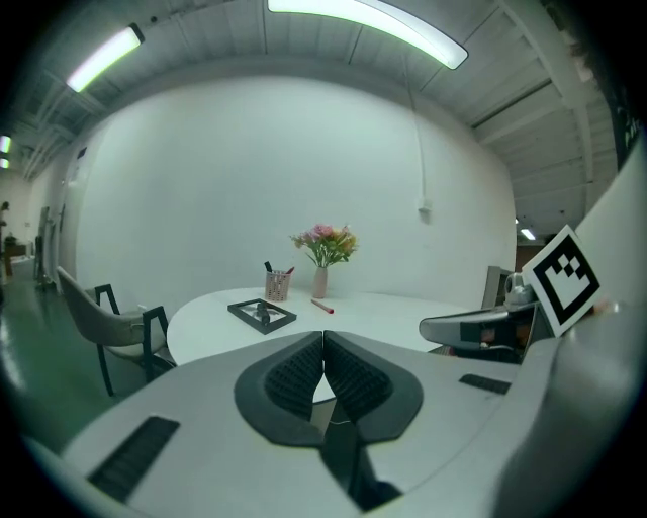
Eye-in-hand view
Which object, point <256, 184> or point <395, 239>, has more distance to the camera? Point <395, 239> is more distant.
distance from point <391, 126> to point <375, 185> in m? About 0.578 m, straight-line.
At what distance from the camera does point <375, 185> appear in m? I'd say 0.873 m.
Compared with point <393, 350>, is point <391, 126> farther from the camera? Yes
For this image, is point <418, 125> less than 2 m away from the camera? Yes
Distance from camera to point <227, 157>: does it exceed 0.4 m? Yes
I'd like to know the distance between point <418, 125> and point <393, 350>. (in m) 1.649 m
